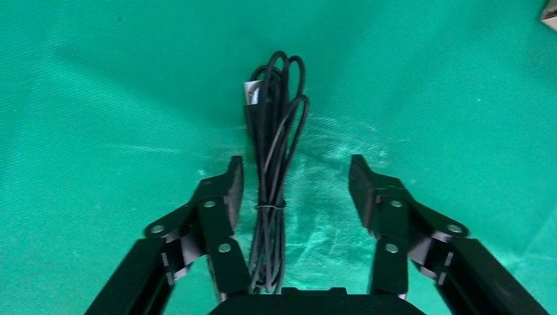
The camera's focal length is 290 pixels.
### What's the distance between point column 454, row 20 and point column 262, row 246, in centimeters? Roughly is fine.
17 cm

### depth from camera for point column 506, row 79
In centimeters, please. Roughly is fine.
17 cm

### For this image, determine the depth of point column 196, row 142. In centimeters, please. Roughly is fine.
15 cm

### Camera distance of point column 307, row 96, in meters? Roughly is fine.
0.16 m

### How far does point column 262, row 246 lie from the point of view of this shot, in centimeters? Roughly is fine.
16 cm

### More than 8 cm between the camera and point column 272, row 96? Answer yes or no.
yes

